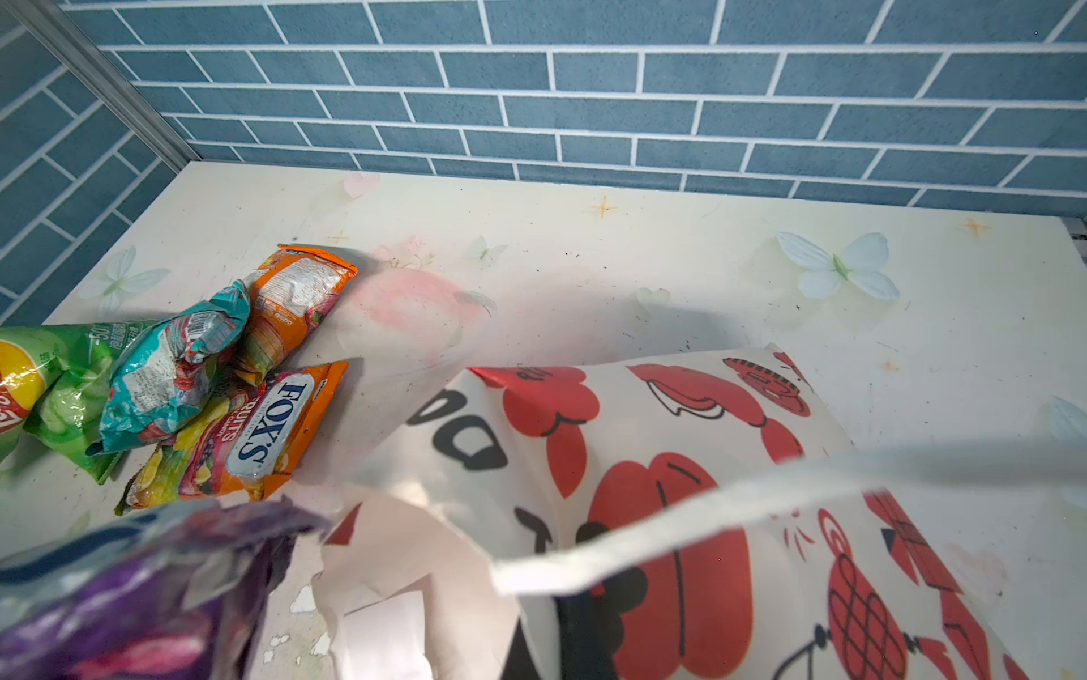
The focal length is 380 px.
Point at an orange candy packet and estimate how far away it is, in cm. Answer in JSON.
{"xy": [296, 287], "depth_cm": 38.8}
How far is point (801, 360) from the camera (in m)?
0.342
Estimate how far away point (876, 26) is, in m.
0.313
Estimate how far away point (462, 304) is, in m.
0.409
